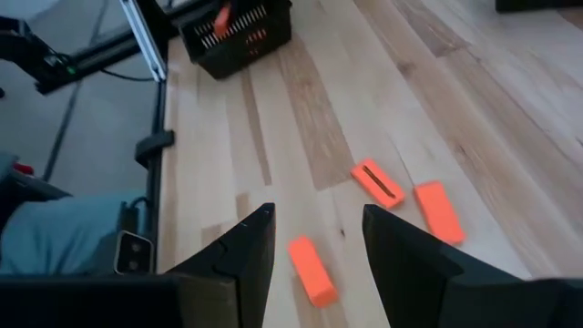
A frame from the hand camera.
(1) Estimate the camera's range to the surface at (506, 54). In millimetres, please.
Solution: approximately 315 mm
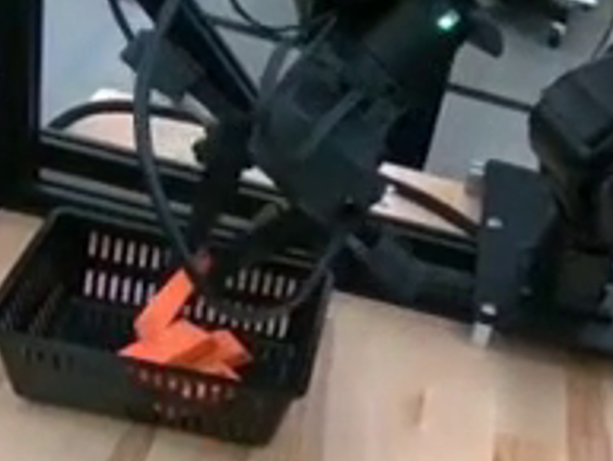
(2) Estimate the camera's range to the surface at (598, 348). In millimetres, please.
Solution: approximately 641 mm
